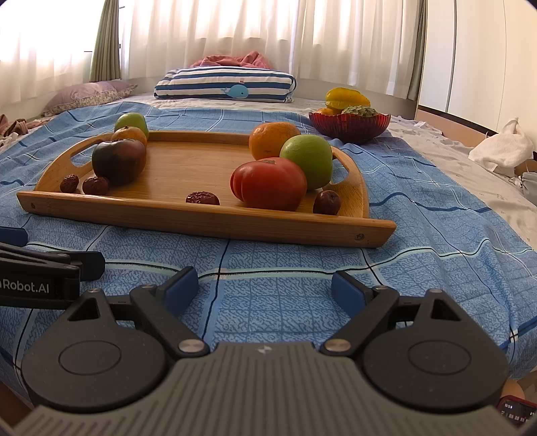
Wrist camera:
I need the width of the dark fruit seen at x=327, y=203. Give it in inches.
0.8 inches
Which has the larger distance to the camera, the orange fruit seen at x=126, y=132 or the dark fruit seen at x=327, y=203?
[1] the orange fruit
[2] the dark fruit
[1] the orange fruit
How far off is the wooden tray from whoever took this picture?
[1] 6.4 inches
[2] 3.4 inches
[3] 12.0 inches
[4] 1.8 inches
[3] 12.0 inches
